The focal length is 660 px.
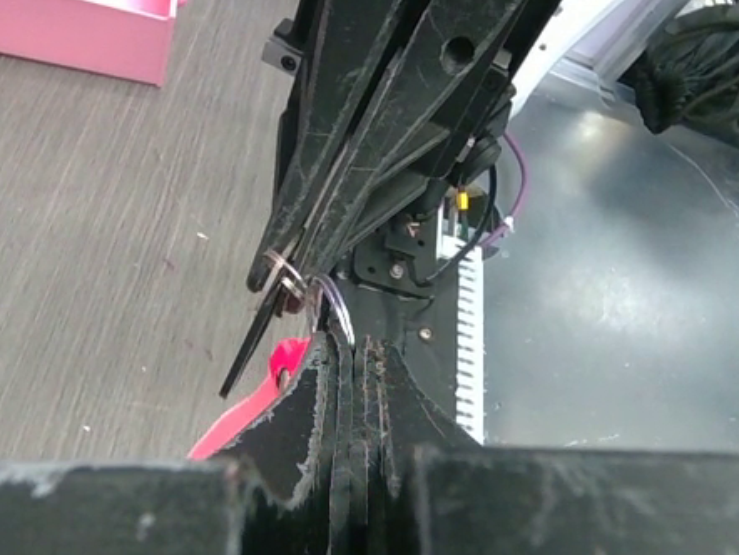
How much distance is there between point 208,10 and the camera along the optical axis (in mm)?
599

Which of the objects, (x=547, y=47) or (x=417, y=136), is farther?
(x=547, y=47)

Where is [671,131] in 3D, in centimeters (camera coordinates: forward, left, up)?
(78.7, -36.5, 17.7)

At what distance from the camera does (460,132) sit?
0.210m

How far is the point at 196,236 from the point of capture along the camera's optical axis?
1.573 feet

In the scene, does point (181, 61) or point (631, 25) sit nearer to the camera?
point (181, 61)

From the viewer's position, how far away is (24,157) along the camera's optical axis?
0.458m

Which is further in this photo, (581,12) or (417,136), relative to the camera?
(581,12)

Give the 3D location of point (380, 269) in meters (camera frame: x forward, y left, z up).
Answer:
(0.515, -0.009, 0.006)

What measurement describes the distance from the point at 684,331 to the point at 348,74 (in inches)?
21.90

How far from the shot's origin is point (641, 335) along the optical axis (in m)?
0.598

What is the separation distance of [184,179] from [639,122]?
54.6cm

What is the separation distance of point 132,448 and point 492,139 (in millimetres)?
308

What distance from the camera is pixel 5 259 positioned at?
419 millimetres

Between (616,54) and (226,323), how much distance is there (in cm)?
57.2

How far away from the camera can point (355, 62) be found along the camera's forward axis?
6.62 inches

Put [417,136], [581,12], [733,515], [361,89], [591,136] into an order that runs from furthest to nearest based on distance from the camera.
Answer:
[591,136], [581,12], [417,136], [361,89], [733,515]

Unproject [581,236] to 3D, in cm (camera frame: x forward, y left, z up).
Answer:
(63.4, -20.4, 4.0)

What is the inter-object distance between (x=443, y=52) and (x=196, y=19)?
0.488 meters

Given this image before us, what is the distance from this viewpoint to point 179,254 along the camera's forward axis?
1.531ft

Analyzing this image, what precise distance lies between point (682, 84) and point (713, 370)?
0.298 metres

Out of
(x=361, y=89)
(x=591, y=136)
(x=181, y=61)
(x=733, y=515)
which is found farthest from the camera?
(x=591, y=136)

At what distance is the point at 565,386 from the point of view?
536mm
